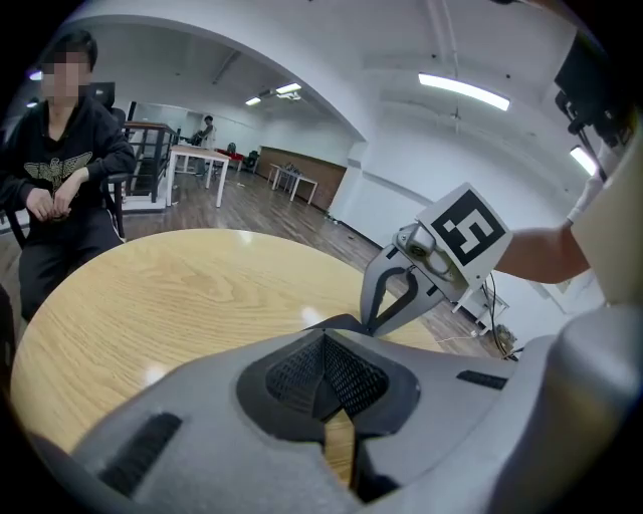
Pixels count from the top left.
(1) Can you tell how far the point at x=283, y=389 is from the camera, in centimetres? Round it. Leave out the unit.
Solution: 6
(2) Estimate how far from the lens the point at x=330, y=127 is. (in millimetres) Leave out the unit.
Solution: 3681
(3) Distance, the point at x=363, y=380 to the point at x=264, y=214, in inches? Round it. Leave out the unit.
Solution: 107
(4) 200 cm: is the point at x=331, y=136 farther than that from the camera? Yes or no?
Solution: Yes.
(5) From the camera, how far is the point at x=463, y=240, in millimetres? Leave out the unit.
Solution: 108
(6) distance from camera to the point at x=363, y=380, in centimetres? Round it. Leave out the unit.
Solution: 6
